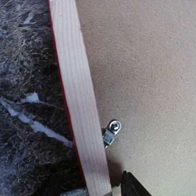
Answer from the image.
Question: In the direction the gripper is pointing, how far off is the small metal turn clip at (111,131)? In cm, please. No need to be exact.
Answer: roughly 2cm

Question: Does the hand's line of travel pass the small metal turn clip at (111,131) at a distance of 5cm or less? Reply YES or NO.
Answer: YES

